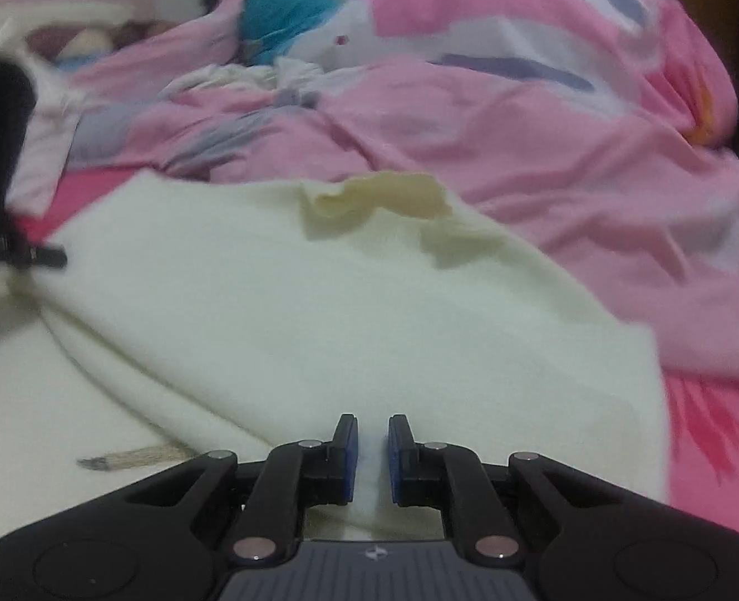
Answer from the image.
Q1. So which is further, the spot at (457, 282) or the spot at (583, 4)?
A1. the spot at (583, 4)

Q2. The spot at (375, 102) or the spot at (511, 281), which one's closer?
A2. the spot at (511, 281)

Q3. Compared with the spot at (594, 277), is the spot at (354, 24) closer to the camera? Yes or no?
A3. no

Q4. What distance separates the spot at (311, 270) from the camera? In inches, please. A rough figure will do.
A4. about 10 inches

